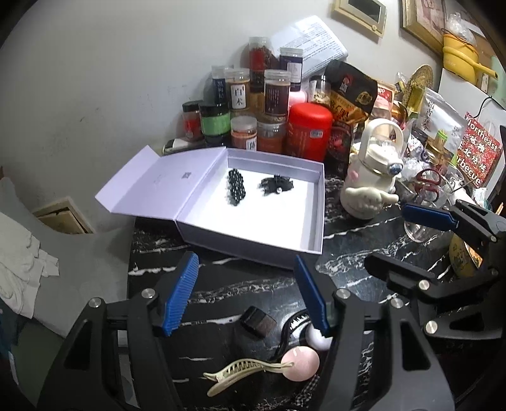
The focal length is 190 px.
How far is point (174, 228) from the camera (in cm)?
35.0
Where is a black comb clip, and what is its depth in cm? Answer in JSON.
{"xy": [293, 326], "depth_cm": 22.3}
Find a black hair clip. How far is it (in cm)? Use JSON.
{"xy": [277, 186], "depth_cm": 39.5}
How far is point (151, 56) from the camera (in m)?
0.361
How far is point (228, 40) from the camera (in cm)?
38.1
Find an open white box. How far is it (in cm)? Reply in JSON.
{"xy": [311, 218], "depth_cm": 35.6}
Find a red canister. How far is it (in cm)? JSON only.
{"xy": [308, 131], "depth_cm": 37.6}
